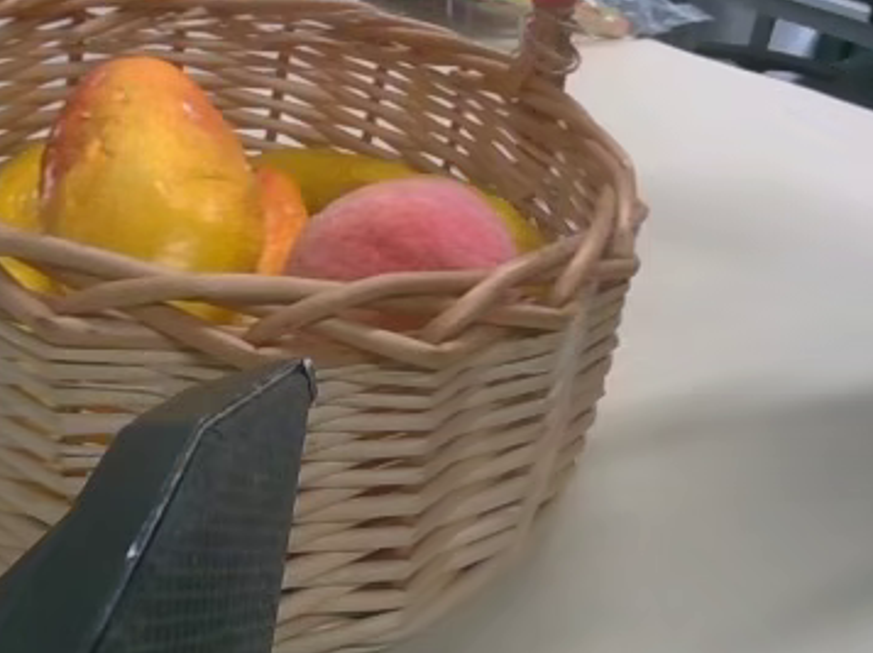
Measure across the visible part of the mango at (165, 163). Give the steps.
True size ≈ 5.2 cm
Endpoints: (55, 133), (258, 189)
Size in pixels = √((258 − 55)² + (189 − 133)²) = 211 px
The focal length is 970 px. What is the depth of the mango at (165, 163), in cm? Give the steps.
Distance = focal length × true size / size in pixels = 970 × 5.2 / 211 = 23.9 cm
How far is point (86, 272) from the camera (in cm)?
16.4
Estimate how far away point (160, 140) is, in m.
0.235
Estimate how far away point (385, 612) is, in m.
0.223
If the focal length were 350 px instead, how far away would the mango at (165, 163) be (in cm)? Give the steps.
Distance = focal length × true size / size in pixels = 350 × 5.2 / 211 = 8.6 cm
